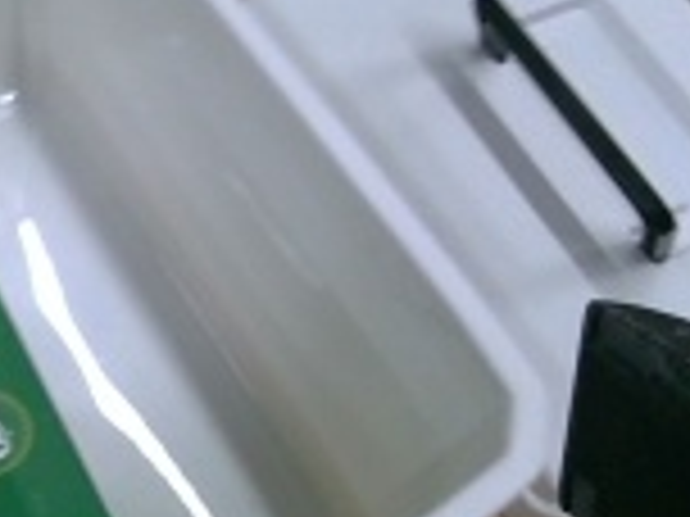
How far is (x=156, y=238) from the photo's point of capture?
0.34 m

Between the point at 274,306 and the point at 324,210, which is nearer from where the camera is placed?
the point at 324,210

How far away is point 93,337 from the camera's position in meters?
0.33

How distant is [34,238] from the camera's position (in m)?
0.34

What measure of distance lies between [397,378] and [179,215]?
10.5 cm

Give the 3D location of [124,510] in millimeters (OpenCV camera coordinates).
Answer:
(-70, 81, 306)

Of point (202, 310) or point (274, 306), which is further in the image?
point (202, 310)

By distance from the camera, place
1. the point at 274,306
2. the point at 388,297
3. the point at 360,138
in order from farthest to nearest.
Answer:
the point at 360,138, the point at 274,306, the point at 388,297

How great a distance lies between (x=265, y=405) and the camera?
0.33 metres

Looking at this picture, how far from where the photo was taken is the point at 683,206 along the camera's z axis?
38.2 cm

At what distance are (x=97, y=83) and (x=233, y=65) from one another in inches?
3.73

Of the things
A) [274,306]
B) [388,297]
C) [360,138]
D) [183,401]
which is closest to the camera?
[388,297]

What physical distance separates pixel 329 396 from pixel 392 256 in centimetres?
7.5

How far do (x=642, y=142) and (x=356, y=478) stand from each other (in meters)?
0.18

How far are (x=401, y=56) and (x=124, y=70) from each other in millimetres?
118

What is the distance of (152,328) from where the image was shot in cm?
33.6

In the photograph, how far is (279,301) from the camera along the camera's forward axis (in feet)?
0.95

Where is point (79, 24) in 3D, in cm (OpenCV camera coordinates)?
(-8.7, -7.7, 31.8)

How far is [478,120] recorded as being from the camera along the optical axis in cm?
37.7

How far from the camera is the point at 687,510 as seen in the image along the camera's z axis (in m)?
0.08

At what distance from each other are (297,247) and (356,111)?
0.12 metres

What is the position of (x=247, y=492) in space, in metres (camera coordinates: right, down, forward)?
(-0.032, 0.076, 0.316)

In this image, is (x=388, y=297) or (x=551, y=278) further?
(x=551, y=278)
